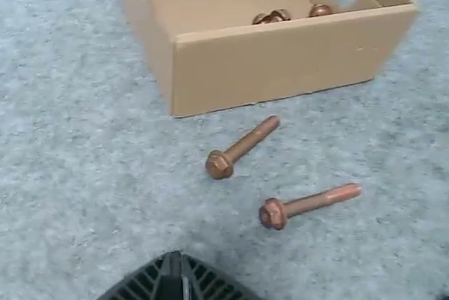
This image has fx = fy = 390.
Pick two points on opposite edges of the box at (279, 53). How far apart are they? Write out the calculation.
True size: about 19.8 cm
Edges: (144, 53), (391, 53)
Size in pixels = 391 - 144 = 247 px
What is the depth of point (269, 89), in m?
0.305
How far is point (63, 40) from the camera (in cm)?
32.4
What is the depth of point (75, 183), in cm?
24.7
